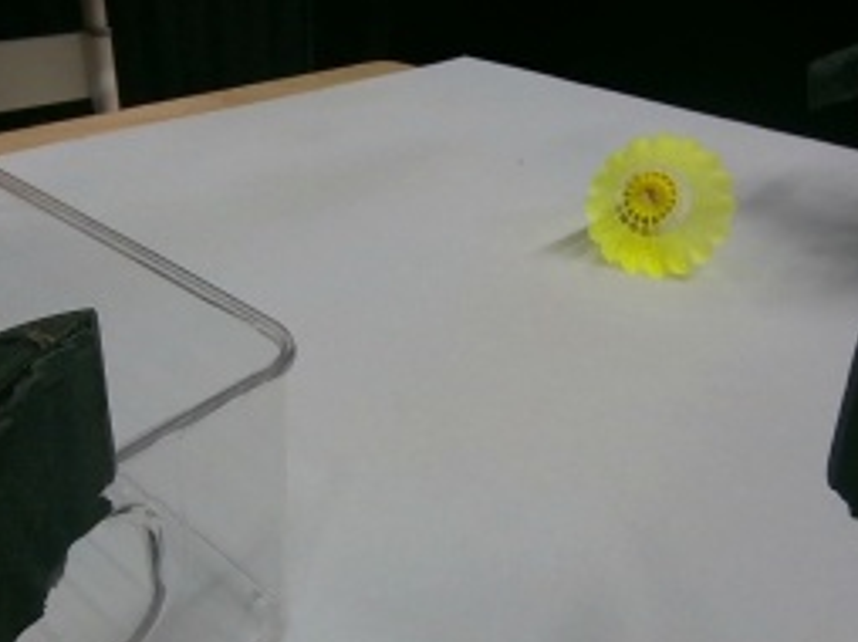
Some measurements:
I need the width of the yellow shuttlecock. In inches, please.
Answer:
2.6
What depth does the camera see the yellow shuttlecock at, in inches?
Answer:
13.3
